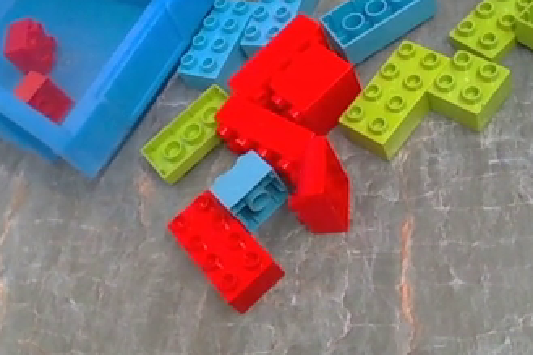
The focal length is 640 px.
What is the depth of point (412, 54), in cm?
35.6
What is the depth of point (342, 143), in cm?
36.7
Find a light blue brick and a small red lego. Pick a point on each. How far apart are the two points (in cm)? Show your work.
Light blue brick: pixel (376, 17), depth ~ 37.8 cm
Small red lego: pixel (240, 268), depth ~ 32.7 cm
Offset in the image plane ~ 16.0 cm
Depth offset = 37.8 - 32.7 = 5.1 cm
Straight-line distance = sqrt(offset in the image plane**2 + depth offset**2) = sqrt(16.0**2 + 5.1**2) = 16.8 cm
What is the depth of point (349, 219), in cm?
34.1
